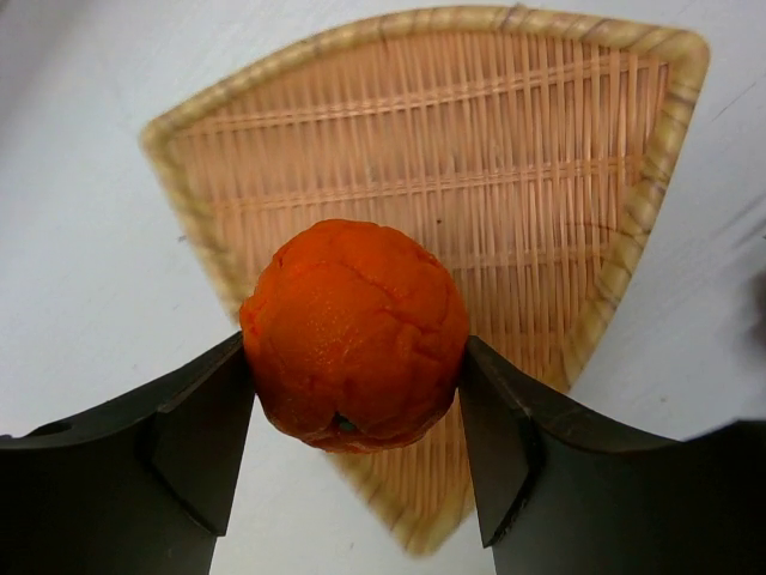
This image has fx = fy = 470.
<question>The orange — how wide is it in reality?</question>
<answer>6.2 centimetres</answer>
